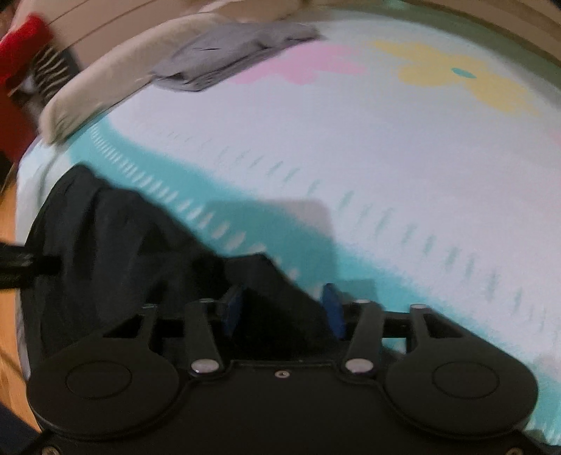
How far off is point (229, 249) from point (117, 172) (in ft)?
0.576

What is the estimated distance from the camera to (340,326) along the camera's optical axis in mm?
90

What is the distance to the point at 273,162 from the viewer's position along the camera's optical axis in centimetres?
20.2

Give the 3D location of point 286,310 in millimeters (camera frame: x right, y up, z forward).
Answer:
(1, -37, 118)

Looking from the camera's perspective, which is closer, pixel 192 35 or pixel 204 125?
pixel 204 125

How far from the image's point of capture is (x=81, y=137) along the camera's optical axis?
31.1cm

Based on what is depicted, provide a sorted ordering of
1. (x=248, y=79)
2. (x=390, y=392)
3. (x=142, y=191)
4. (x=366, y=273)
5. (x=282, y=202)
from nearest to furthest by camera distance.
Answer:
1. (x=390, y=392)
2. (x=366, y=273)
3. (x=282, y=202)
4. (x=142, y=191)
5. (x=248, y=79)

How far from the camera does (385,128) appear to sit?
211mm

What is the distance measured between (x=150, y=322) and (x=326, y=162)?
6.49 inches

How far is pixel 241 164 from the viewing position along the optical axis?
0.675 ft

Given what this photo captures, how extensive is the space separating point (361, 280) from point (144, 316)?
0.363 ft

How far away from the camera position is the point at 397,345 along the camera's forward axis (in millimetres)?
108

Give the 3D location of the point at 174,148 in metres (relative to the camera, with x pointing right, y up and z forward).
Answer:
(-0.109, 0.083, 0.236)

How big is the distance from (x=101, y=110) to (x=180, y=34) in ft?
0.746

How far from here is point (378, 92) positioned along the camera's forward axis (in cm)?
24.9

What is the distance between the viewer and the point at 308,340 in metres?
0.112

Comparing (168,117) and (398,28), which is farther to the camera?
(398,28)

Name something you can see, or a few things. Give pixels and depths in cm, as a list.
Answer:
- bed cover [385,157]: 19.0 cm
